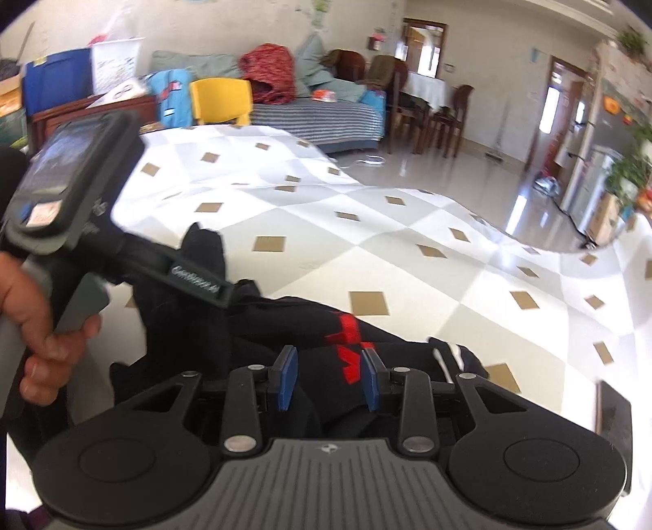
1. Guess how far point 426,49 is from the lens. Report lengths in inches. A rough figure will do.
About 141 in
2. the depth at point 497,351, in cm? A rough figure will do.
About 30 cm
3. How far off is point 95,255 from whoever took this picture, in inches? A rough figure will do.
About 5 in
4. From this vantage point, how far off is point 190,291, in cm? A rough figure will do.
About 16 cm
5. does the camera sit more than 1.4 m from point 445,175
Yes
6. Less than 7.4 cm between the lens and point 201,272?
No
